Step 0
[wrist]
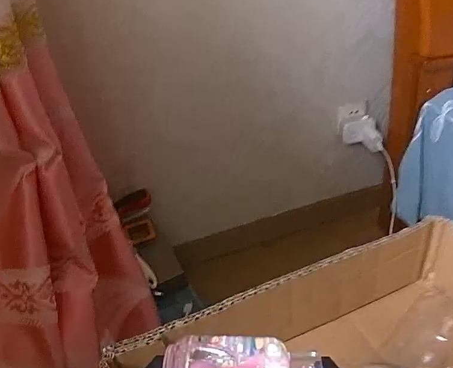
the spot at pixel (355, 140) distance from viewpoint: 109.1 centimetres
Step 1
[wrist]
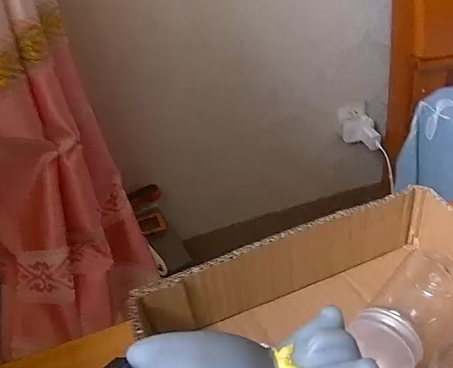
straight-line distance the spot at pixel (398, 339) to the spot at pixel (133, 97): 80.0 centimetres
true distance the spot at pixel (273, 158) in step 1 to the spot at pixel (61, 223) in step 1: 63.2 centimetres
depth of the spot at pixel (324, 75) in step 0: 100.4 centimetres
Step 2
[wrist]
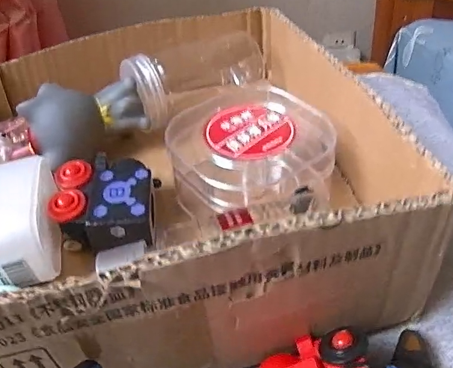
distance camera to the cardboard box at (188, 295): 13.4 centimetres
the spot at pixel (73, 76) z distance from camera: 32.6 centimetres
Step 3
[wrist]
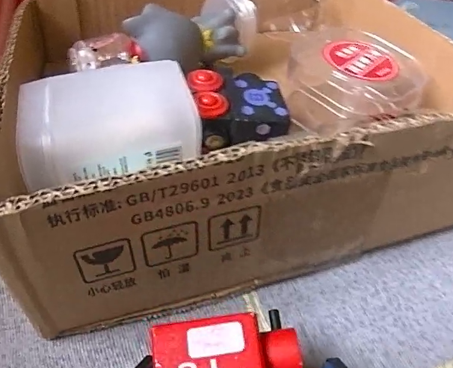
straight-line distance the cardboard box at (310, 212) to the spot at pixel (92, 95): 11.4 centimetres
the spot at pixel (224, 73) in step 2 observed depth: 35.6 centimetres
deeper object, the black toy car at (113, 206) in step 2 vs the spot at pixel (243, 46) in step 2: the spot at pixel (243, 46) in step 2
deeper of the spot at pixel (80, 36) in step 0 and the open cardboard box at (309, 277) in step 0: the spot at pixel (80, 36) in step 0
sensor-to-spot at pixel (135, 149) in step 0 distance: 94.1 centimetres
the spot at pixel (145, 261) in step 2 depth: 12.6 centimetres
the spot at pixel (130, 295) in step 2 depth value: 12.8 centimetres
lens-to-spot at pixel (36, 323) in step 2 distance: 12.5 centimetres
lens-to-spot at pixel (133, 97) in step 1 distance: 93.1 centimetres
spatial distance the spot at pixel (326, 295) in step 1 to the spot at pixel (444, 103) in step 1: 71.0 centimetres
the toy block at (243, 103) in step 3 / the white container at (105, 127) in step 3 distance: 7.2 centimetres
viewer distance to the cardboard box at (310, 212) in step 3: 17.2 centimetres
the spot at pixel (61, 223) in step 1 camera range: 62.7 centimetres
